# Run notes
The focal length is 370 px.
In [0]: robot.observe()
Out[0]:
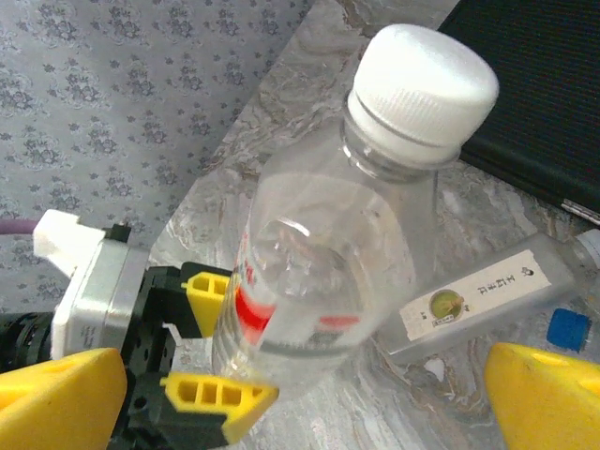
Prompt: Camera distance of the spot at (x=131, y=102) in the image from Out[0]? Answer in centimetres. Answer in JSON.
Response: {"estimate_cm": 60.1}

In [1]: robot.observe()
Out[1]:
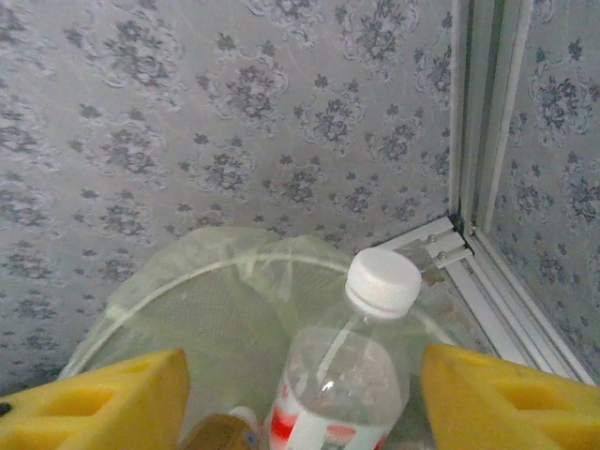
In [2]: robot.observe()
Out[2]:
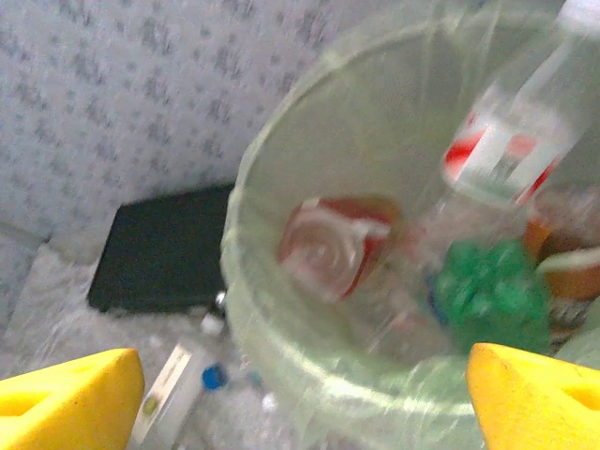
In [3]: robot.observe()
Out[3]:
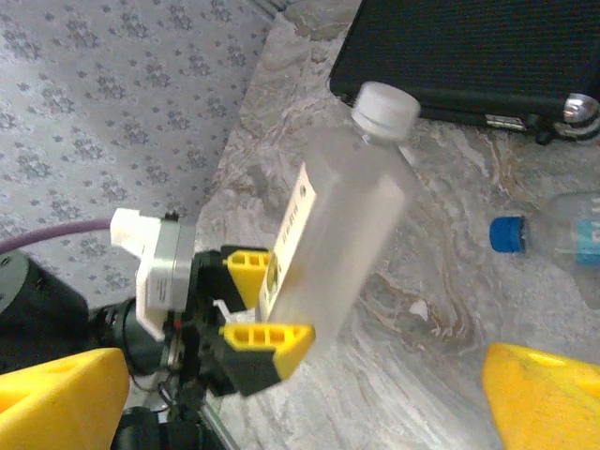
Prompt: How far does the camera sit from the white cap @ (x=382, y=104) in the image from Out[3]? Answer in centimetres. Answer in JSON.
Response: {"estimate_cm": 17.8}

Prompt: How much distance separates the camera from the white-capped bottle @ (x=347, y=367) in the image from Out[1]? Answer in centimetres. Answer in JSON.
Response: {"estimate_cm": 17.4}

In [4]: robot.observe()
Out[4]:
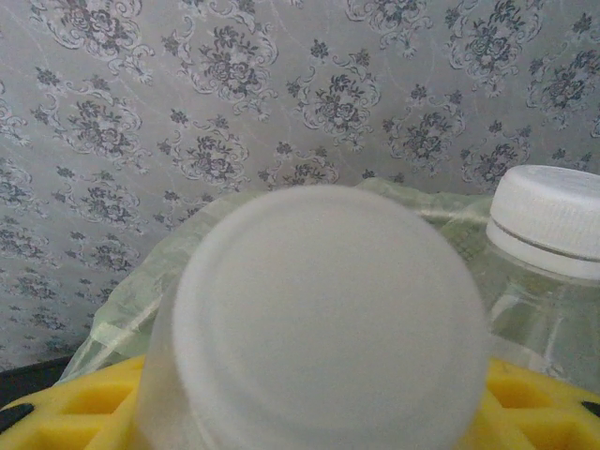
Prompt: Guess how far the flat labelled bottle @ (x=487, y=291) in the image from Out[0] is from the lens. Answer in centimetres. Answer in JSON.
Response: {"estimate_cm": 30.8}

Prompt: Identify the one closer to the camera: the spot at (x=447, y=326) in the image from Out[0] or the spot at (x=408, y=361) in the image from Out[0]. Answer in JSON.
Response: {"estimate": "spot at (x=447, y=326) in the image from Out[0]"}

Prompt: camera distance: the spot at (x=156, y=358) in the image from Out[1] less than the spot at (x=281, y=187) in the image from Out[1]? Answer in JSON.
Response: {"estimate": true}

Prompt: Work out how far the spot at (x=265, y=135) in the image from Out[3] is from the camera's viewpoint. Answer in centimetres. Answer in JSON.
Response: {"estimate_cm": 65.8}

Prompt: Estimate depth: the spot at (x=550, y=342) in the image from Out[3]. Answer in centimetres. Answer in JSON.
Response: {"estimate_cm": 28.9}

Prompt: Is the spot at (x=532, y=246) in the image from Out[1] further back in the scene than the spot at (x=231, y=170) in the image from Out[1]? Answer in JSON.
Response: {"estimate": true}

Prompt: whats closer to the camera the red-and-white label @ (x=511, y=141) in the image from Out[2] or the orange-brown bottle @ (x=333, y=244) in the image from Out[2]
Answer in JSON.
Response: {"estimate": "red-and-white label"}

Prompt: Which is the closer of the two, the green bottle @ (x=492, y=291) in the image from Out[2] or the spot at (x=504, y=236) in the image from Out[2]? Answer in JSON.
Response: {"estimate": "green bottle @ (x=492, y=291) in the image from Out[2]"}

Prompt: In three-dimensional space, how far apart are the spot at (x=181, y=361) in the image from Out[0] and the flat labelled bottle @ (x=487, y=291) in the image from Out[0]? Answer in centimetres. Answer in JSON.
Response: {"estimate_cm": 45.1}

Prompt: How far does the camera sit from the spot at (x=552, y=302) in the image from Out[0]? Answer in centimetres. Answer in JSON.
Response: {"estimate_cm": 29.9}

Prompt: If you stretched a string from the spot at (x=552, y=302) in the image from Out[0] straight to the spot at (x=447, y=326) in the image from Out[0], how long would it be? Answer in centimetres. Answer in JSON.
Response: {"estimate_cm": 8.6}

